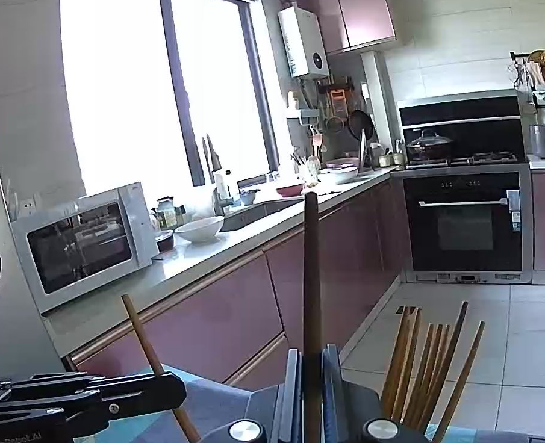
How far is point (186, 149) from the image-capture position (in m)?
1.955

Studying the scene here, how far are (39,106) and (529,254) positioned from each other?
8.841ft

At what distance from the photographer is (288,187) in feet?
6.374

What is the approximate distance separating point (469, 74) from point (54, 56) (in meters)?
2.582

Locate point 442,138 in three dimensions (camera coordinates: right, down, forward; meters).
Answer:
(1.142, -0.598, 2.310)

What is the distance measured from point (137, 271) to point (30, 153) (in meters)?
0.686

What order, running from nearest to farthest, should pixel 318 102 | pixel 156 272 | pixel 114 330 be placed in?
pixel 114 330
pixel 156 272
pixel 318 102

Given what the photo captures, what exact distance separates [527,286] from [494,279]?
24.0 cm

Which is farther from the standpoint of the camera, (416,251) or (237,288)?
(416,251)

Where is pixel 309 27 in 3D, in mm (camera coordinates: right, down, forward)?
(241, -1464, 2504)

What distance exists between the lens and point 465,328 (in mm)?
1710

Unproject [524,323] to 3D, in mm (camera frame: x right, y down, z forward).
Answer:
(1323, 507, 1568)

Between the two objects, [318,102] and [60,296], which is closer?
[60,296]

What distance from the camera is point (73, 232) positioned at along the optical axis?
0.910 m

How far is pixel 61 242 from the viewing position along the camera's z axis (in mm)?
879

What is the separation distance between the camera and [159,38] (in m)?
1.808

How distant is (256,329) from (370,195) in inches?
50.00

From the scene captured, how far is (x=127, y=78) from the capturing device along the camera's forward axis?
65.31 inches

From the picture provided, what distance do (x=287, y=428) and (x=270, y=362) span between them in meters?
1.253

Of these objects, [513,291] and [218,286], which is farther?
[513,291]

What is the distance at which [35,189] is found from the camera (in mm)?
1202

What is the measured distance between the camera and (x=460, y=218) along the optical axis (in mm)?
2134

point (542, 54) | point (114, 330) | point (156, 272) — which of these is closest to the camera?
point (114, 330)
